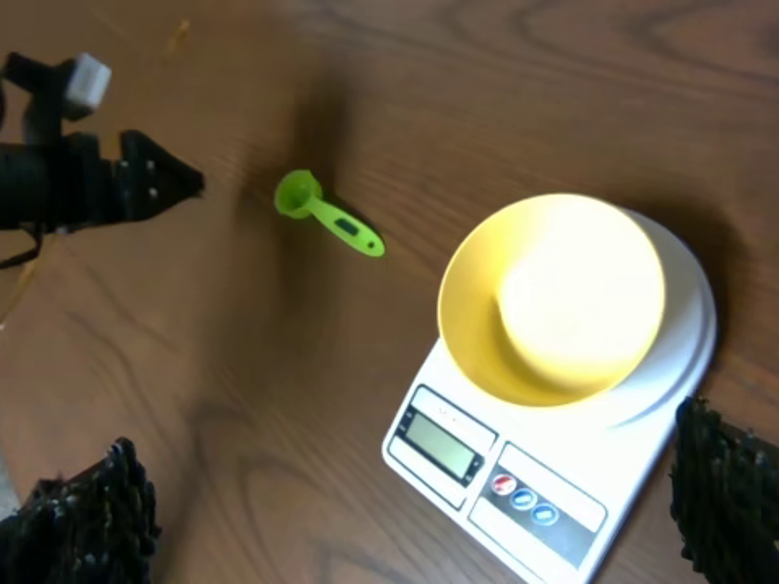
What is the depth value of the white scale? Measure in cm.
Approximately 30.7 cm.
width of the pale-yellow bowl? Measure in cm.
Approximately 11.8 cm.
